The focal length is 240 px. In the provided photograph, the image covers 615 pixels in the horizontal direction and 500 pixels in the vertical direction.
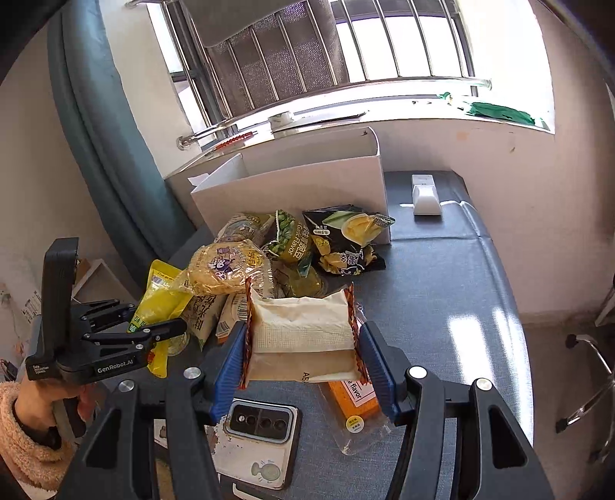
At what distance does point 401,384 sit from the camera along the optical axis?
0.070 metres

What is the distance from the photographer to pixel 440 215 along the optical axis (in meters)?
0.310

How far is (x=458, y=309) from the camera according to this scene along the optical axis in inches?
7.75

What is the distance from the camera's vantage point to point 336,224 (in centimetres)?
23.7

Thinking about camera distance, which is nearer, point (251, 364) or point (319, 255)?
point (251, 364)

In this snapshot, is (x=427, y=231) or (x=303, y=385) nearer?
(x=303, y=385)

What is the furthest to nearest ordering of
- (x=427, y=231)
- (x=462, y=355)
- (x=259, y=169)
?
(x=259, y=169) > (x=427, y=231) > (x=462, y=355)

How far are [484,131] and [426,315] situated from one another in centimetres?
44.5

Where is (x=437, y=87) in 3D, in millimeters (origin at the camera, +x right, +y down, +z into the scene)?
(549, -729, 638)

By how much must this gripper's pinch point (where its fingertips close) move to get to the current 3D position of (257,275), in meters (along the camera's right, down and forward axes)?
(-0.046, -0.028, 0.101)

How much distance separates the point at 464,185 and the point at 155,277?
0.586 metres

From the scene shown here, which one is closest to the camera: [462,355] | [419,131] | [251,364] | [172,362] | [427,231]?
[251,364]

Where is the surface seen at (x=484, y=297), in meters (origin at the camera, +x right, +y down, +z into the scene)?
(0.189, 0.033, 0.193)

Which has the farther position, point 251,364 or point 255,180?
point 255,180

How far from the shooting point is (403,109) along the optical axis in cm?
49.9

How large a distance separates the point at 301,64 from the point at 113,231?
0.996 metres

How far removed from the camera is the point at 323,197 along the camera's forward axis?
28.2 centimetres

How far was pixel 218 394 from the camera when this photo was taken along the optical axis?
0.225 feet

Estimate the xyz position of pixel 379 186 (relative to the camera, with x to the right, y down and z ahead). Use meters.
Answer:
(0.087, -0.090, 0.249)

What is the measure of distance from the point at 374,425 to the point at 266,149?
19.63 inches

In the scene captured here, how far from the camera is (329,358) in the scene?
114 millimetres

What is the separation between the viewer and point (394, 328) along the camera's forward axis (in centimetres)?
20.9

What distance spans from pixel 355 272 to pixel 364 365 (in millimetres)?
159

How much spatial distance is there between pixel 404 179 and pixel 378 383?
1.488ft

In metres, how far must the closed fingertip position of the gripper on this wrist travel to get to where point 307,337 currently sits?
0.017

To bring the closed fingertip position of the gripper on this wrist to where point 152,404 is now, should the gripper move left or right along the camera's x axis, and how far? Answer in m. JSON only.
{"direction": "left", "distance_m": 0.053}

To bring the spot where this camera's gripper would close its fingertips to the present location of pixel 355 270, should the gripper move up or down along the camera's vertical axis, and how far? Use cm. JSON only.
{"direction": "up", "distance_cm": 3.1}
